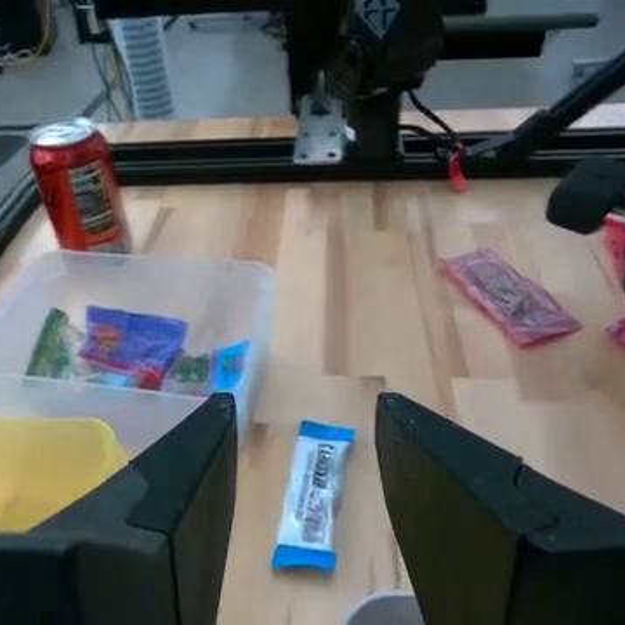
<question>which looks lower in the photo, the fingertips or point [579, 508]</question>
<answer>Point [579, 508].</answer>
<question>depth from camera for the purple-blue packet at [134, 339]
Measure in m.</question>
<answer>Approx. 0.399 metres.</answer>
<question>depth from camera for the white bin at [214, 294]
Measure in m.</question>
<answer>Approx. 0.416 metres.</answer>
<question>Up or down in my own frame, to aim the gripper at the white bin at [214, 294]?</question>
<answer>Down.</answer>
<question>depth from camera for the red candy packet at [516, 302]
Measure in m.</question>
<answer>Approx. 0.434 metres.</answer>
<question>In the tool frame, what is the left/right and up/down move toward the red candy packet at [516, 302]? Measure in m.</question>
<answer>Right: 0.190 metres, then down: 0.082 metres.</answer>
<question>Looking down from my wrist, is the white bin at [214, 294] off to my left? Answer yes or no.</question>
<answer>Yes.</answer>
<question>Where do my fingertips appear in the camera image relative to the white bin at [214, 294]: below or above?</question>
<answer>Below.</answer>
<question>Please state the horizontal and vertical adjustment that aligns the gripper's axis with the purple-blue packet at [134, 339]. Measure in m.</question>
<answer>Left: 0.098 metres, then down: 0.095 metres.</answer>
